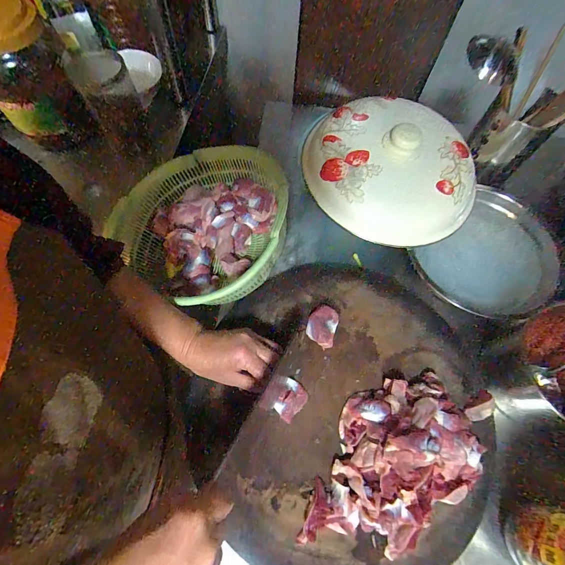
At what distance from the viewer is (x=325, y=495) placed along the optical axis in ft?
1.262

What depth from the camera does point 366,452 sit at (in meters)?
0.383

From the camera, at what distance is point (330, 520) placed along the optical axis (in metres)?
0.368

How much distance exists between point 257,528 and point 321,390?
170 mm

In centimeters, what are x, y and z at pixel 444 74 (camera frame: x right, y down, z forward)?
(23.2, -29.8, 46.9)

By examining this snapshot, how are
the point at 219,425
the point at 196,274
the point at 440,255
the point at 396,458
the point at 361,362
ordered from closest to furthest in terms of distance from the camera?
the point at 396,458 → the point at 219,425 → the point at 361,362 → the point at 196,274 → the point at 440,255

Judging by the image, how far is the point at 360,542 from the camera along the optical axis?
0.370 m

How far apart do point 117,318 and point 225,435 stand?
188 mm

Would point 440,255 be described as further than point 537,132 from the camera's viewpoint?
Yes

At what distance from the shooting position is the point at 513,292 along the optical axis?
559 millimetres

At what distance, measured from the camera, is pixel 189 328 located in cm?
39.8

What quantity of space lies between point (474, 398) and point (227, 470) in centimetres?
33.0

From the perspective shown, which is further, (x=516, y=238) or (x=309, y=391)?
(x=516, y=238)

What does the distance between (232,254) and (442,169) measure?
13.57 inches

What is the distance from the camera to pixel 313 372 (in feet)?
1.451

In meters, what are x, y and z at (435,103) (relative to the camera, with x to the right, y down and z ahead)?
(0.245, -0.287, 0.525)

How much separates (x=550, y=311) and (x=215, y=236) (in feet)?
1.643

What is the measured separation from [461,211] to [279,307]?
1.016ft

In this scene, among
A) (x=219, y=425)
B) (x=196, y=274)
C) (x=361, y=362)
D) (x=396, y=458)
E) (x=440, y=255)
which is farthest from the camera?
(x=440, y=255)

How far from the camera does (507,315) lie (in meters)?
0.465

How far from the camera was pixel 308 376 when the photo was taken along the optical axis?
439mm

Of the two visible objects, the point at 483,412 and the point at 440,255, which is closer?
the point at 483,412

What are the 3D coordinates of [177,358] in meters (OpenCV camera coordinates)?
(-0.126, 0.091, 0.390)
